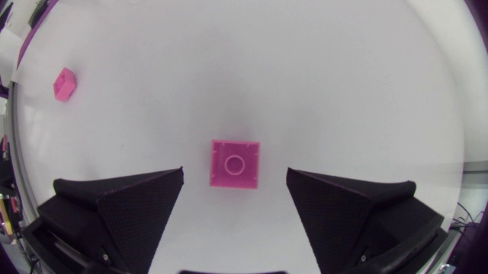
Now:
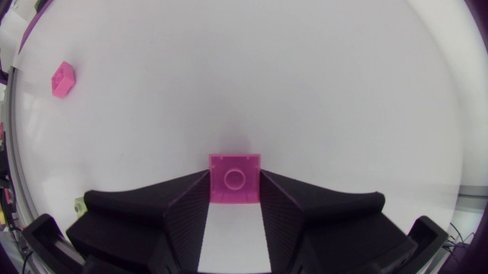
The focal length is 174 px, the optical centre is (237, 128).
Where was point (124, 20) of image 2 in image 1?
[119, 26]
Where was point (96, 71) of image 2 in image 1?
[96, 74]
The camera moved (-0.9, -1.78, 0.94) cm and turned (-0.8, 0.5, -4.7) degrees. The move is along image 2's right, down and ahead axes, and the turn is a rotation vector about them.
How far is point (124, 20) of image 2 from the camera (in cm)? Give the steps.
Match in image 1: (119, 26)
Lens distortion: too large to triangulate
Estimated depth ≈ 14.1 cm
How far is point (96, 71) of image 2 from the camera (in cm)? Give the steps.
Match in image 1: (96, 74)
Lens distortion: too large to triangulate
Estimated depth ≈ 13.4 cm
